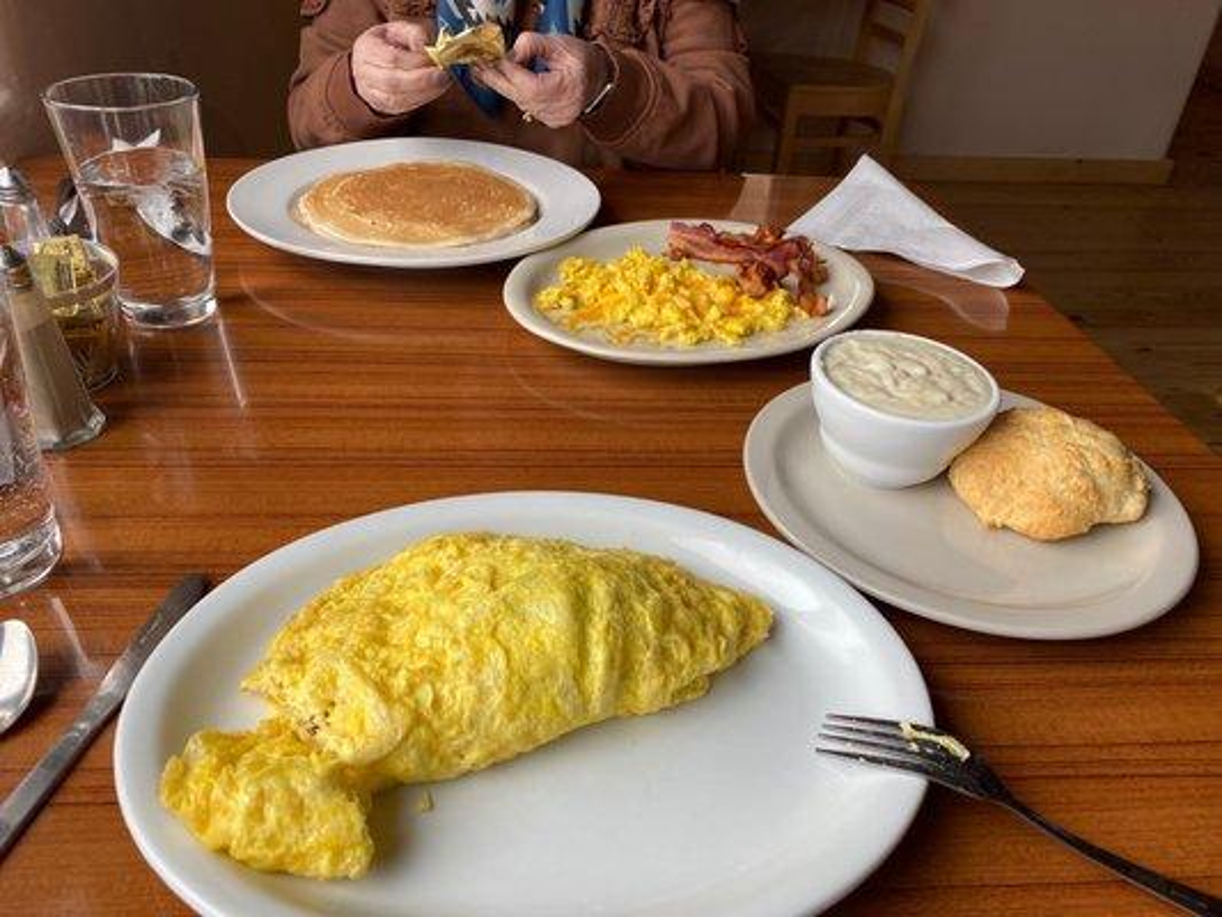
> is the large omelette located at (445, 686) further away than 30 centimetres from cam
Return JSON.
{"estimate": true}
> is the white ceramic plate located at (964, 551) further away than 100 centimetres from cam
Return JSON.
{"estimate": false}
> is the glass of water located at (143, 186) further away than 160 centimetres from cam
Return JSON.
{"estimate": false}
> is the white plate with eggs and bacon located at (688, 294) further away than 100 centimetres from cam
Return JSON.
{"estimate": false}
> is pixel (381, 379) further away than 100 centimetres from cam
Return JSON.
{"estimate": false}
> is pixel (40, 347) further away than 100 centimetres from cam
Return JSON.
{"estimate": false}
